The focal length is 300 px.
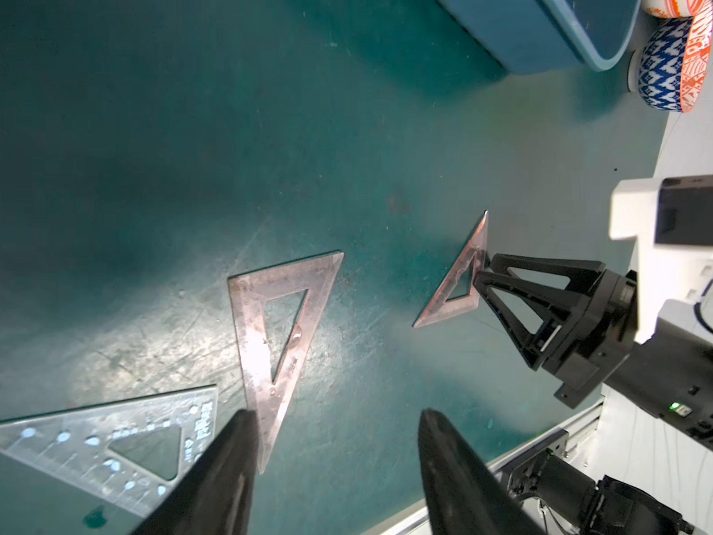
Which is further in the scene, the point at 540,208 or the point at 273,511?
the point at 540,208

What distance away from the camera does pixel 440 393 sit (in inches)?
11.25

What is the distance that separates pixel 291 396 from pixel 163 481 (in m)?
0.073

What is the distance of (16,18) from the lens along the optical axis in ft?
0.295

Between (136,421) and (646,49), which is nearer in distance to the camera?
(136,421)

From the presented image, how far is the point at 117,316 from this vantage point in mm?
123

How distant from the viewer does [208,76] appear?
125 mm

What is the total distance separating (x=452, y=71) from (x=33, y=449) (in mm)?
299

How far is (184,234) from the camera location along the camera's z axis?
0.433ft

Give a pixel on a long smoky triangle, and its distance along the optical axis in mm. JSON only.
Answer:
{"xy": [252, 334], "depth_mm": 162}

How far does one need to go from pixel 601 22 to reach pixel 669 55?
0.711 feet

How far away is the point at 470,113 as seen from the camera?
0.234m

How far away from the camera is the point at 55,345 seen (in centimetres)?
11.3

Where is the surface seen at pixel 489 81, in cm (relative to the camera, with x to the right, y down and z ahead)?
(10.5, -13.8, 24.0)

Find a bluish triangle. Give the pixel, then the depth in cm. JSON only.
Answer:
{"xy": [55, 440], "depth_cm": 11.9}

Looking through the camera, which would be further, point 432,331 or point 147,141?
point 432,331

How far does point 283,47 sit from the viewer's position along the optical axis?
141mm

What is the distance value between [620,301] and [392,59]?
8.61 inches

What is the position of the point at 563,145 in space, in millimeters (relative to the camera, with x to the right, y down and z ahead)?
(226, -126, 337)
